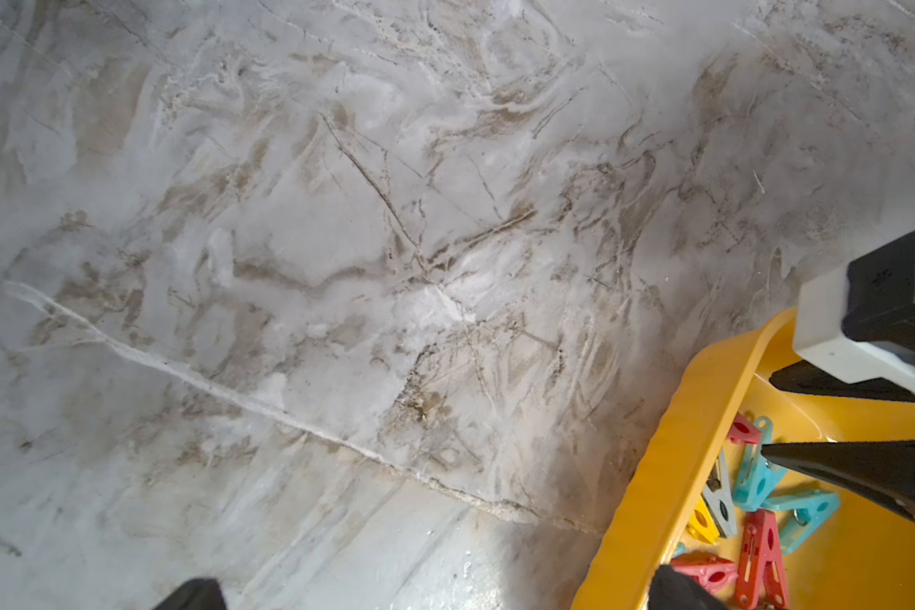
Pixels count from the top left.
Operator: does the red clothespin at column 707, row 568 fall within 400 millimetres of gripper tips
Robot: Yes
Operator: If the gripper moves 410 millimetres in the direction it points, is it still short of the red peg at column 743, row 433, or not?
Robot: No
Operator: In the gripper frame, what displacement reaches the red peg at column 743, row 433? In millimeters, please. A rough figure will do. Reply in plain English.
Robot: The hand-frame displacement from the fingertips to the red peg at column 743, row 433 is 193 millimetres to the right, 87 millimetres down and 166 millimetres forward.
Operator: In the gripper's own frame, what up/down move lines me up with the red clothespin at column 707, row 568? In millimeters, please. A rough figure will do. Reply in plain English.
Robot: The gripper's vertical error to the red clothespin at column 707, row 568, expressed in its own frame, is 139 millimetres down.
